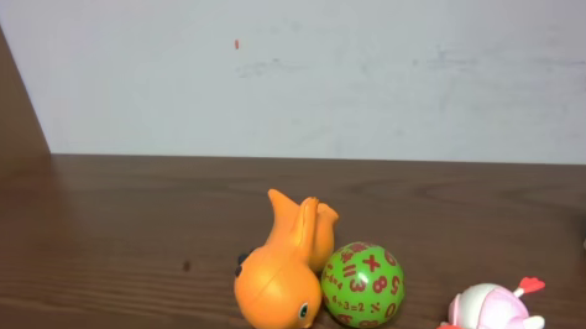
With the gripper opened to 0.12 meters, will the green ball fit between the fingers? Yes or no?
yes
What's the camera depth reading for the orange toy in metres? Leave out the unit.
0.295
